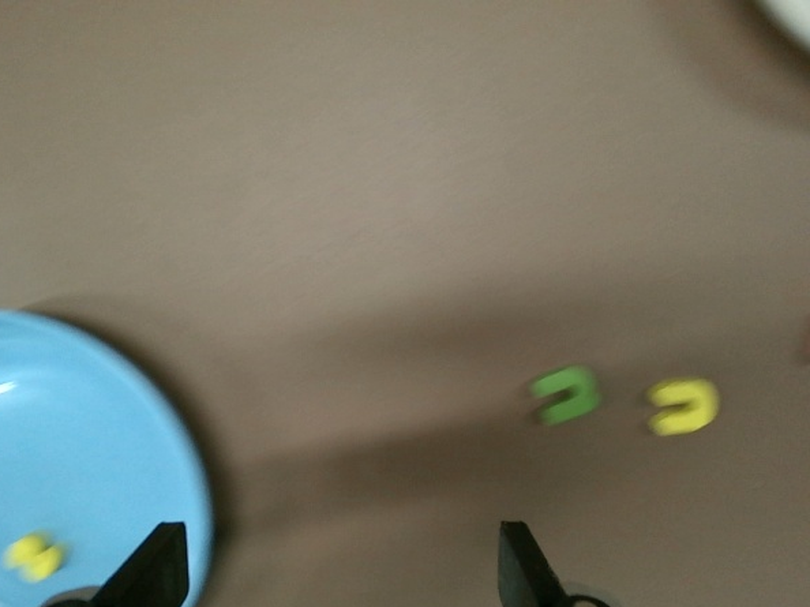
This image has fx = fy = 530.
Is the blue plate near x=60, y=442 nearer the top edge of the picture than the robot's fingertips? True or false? true
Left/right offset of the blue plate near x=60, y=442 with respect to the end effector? left: 152 millimetres
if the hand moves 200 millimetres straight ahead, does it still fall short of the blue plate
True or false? false
